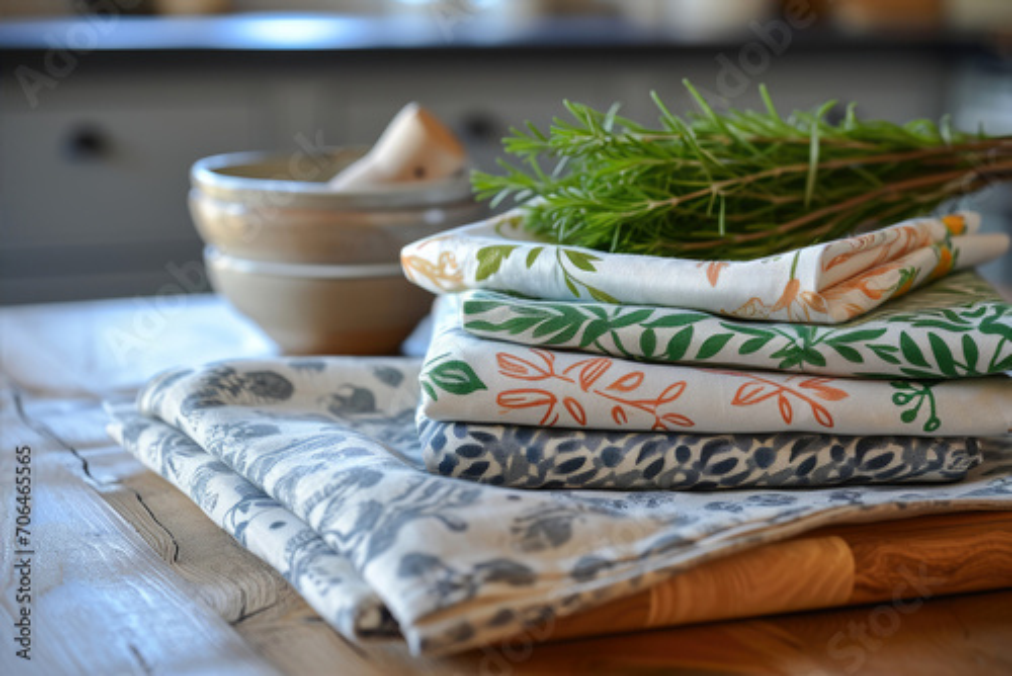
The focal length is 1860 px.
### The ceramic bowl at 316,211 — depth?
91.5 centimetres

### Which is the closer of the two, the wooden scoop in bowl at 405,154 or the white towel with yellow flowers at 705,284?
The white towel with yellow flowers

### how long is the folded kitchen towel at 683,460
20.9 centimetres

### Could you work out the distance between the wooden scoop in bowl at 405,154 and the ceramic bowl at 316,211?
6.7 centimetres

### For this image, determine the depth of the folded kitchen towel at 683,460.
70.1 centimetres

